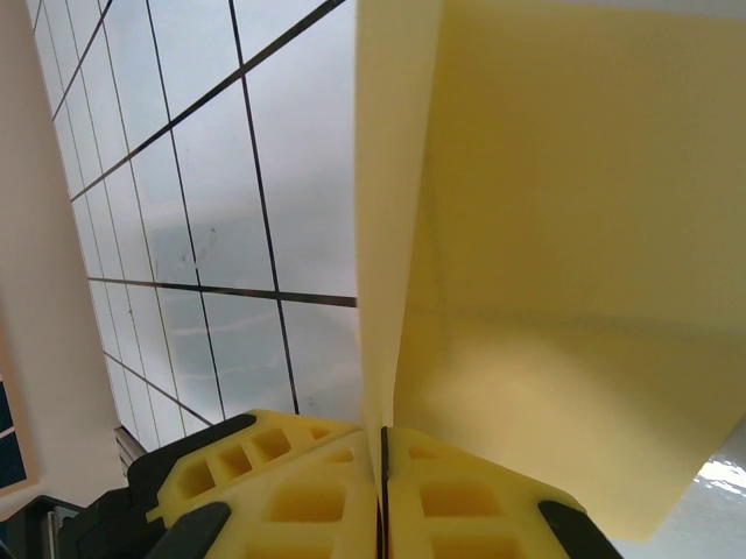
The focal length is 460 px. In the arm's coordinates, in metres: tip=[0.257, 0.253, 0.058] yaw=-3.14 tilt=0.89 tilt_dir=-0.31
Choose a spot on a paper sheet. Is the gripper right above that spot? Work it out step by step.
Paper sheet: pixel (574, 346)
Spot straight below the gripper: (516, 385)
Offset right in the image ≈ 0.014 m
Offset up in the image ≈ 0.015 m
Image right, in the arm's axes = (cos(yaw), sin(yaw)) = (cos(-3.14), sin(-3.14)) = (-1.000, -0.002)
Image up, in the arm's axes = (-sin(yaw), cos(yaw)) = (0.002, -1.000)
Move = offset right × image right + offset up × image up = 0.014 × (-1.000, -0.002) + 0.015 × (0.002, -1.000) = (-0.014, -0.015) m
Goal = tip + move = (0.257, 0.253) + (-0.014, -0.015) = (0.243, 0.238) m
Distance to move = √((-0.014)² + (-0.015)²) = 0.021 m
Lined up (within 0.02 m)? 0.021 ≥ 0.02, so no
